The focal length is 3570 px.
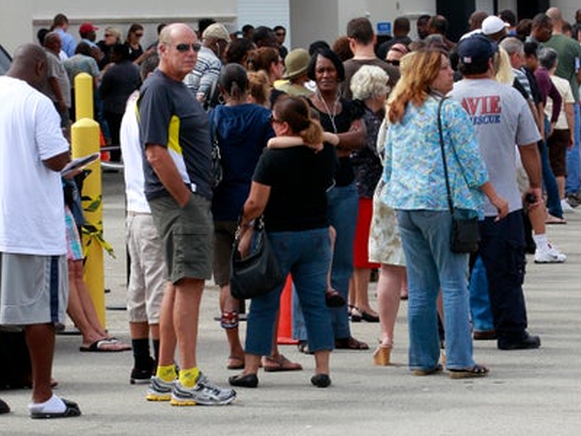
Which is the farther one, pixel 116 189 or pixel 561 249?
pixel 116 189

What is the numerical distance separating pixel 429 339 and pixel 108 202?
71.0ft

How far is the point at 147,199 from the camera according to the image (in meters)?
18.9

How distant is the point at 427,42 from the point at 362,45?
49cm

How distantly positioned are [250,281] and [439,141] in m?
1.36

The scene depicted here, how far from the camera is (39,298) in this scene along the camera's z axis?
17.7 meters

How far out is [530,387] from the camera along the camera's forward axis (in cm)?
1972

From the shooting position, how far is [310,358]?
22.2 m

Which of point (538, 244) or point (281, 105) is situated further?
point (538, 244)

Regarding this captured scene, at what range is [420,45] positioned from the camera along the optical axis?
2695 centimetres

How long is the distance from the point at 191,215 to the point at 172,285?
20.7 inches

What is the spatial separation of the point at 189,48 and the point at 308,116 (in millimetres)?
1300

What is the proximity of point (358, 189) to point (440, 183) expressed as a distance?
4.74 metres

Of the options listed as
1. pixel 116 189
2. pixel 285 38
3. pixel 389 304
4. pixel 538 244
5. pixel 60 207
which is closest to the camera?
pixel 60 207

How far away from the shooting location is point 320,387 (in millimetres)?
20072

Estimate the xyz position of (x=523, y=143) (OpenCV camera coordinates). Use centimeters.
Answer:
(144, -46, 2209)

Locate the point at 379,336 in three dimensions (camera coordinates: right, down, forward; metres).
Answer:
(0.59, 0.78, 23.43)

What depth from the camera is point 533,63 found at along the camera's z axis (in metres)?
33.2

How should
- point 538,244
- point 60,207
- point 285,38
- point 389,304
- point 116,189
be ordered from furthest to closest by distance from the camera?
point 285,38, point 116,189, point 538,244, point 389,304, point 60,207

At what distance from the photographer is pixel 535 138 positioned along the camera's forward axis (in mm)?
21994

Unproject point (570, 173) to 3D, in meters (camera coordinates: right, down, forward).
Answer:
(3.09, -0.49, 39.55)

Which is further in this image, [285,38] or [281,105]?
[285,38]

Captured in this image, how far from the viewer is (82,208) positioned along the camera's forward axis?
75.7 feet
